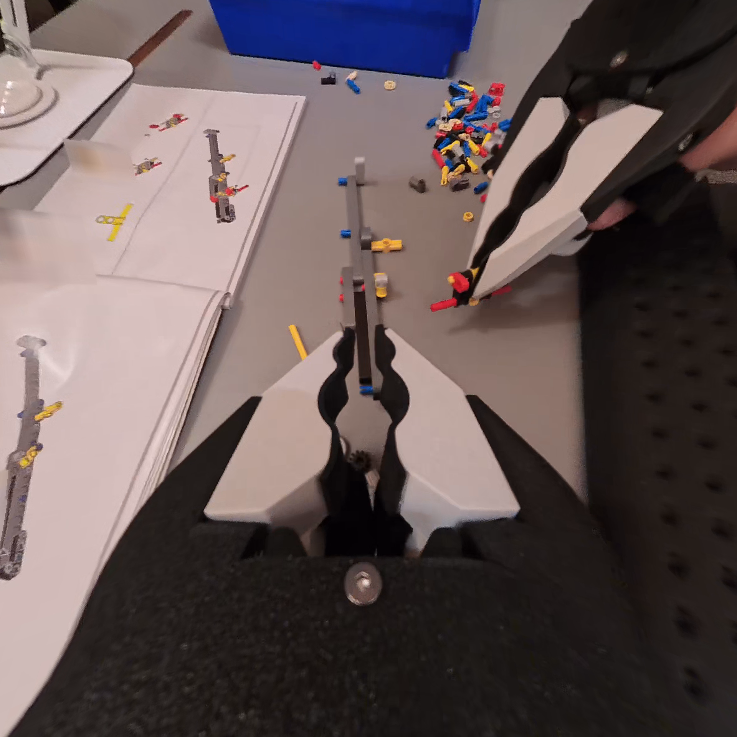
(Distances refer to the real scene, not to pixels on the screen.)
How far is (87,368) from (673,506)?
0.339 metres

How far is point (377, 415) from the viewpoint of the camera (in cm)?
19.4

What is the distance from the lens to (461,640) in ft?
0.144

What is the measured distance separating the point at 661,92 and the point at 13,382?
14.27 inches

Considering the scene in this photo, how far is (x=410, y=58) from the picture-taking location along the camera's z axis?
340 mm

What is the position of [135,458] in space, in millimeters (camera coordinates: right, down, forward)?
(-134, 52, 177)

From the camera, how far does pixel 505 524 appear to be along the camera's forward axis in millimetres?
62

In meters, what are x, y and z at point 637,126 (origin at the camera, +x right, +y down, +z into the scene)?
(0.111, -0.100, 0.127)

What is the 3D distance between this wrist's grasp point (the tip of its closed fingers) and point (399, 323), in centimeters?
7.3

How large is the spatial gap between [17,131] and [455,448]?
1.655ft

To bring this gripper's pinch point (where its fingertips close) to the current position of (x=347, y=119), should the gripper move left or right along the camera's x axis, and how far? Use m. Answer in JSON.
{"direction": "left", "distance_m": 0.022}

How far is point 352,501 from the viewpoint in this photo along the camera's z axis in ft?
0.553

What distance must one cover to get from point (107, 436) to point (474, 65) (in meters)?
0.518

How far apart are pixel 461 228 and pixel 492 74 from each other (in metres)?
0.250

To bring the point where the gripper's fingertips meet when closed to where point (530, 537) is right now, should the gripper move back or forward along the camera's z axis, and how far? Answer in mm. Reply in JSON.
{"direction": "back", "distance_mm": 93}

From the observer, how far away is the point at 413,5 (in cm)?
30.1

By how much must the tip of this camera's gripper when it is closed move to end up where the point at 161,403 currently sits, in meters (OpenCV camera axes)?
(-0.125, 0.035, 0.035)

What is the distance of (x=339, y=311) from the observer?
0.225m

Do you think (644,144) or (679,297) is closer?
(644,144)

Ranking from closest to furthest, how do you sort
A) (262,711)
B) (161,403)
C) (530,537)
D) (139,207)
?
(262,711), (530,537), (161,403), (139,207)

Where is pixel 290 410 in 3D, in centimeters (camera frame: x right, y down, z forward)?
(-2.3, 1.2, 9.1)

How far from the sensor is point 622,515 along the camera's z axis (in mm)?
155

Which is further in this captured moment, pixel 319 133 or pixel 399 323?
pixel 319 133

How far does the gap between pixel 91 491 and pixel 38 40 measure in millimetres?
588

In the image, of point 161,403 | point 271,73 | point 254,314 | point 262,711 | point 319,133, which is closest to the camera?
point 262,711

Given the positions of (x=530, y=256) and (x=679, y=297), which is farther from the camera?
(x=679, y=297)

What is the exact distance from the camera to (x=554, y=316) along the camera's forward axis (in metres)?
0.223
